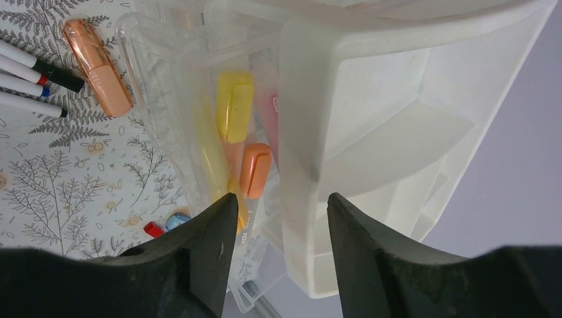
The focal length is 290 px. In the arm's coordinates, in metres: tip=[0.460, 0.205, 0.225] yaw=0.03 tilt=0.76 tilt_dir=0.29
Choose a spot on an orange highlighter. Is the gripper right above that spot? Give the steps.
Orange highlighter: at (104, 79)
Where the gripper would land: (219, 147)
Error right in the picture ≈ -0.025 m
Error up in the picture ≈ 0.006 m
Picture right, in the arm's axes = (cos(yaw), sin(yaw)) = (cos(0.03), sin(0.03)) = (1.000, 0.030)
Picture up, in the arm's axes = (-sin(yaw), cos(yaw)) = (-0.030, 1.000)
Move = error right · picture right + error up · picture up = -0.025 · (1.000, 0.030) + 0.006 · (-0.030, 1.000) = (-0.025, 0.005) m
Goal = tip + move = (0.460, 0.205) + (-0.025, 0.005) = (0.435, 0.210) m
Distance to move = √((-0.025)² + 0.005²) = 0.025 m
Lined up (within 0.02 m)? 0.025 ≥ 0.02, so no
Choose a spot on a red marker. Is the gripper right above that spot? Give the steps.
Red marker: at (26, 75)
Where the gripper would land: (219, 147)
Error right in the picture ≈ -0.074 m
Error up in the picture ≈ 0.023 m
Picture right, in the arm's axes = (cos(yaw), sin(yaw)) = (cos(0.03), sin(0.03)) = (1.000, 0.030)
Picture up, in the arm's axes = (-sin(yaw), cos(yaw)) = (-0.030, 1.000)
Move = error right · picture right + error up · picture up = -0.074 · (1.000, 0.030) + 0.023 · (-0.030, 1.000) = (-0.075, 0.021) m
Goal = tip + move = (0.460, 0.205) + (-0.075, 0.021) = (0.385, 0.226) m
Distance to move = √((-0.075)² + 0.021²) = 0.078 m
Lined up (within 0.02 m)? 0.078 ≥ 0.02, so no
